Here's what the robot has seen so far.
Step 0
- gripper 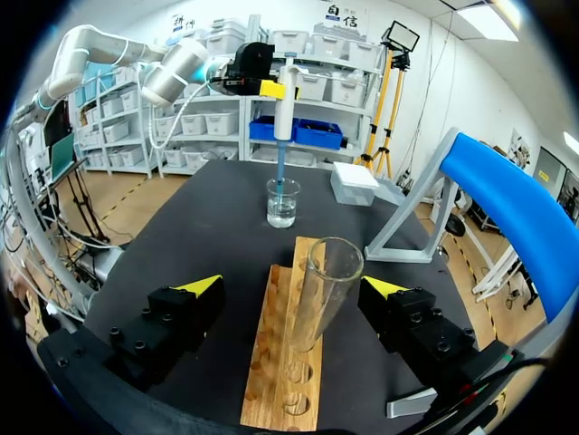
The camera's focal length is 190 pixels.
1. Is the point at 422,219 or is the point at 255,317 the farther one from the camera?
point at 422,219
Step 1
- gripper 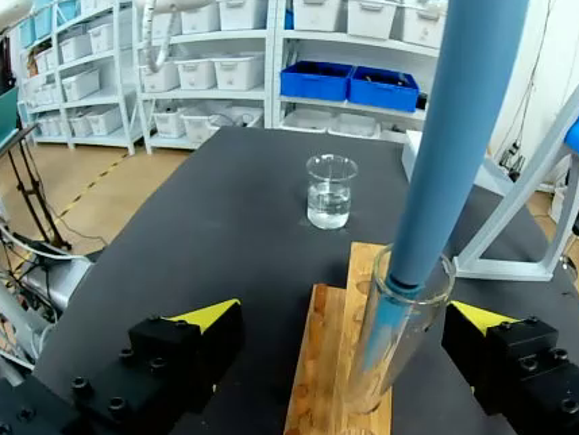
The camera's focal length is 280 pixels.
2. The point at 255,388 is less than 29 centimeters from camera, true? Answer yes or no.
yes
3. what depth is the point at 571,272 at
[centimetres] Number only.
110.1
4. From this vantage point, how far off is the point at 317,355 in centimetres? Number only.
23.3
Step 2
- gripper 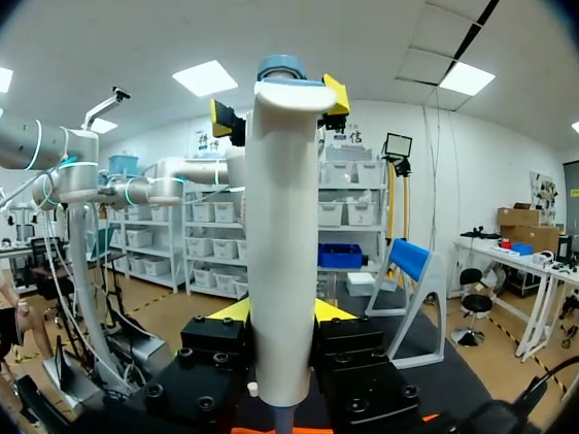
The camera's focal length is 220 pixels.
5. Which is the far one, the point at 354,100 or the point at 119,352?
point at 354,100
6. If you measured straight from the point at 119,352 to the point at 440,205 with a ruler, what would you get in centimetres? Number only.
355.5
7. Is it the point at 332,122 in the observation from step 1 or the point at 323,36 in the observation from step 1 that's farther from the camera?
point at 332,122 in the observation from step 1
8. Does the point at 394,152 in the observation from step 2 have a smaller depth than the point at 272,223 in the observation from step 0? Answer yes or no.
no
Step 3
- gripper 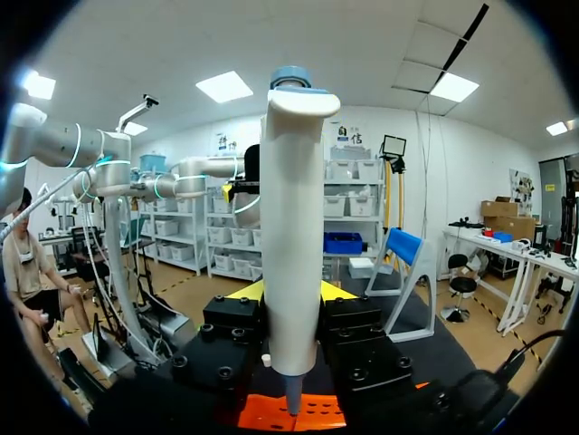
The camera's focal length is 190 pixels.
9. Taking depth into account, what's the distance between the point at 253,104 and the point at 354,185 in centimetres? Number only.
196.7
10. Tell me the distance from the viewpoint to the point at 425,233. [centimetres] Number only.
233.4
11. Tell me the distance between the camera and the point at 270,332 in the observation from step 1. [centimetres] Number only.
26.8
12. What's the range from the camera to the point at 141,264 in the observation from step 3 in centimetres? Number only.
252.0
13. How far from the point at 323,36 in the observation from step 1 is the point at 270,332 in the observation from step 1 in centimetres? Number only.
161.9
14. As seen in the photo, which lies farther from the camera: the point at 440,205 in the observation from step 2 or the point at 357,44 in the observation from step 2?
point at 440,205 in the observation from step 2
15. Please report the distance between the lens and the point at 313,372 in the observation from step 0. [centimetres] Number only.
11.5
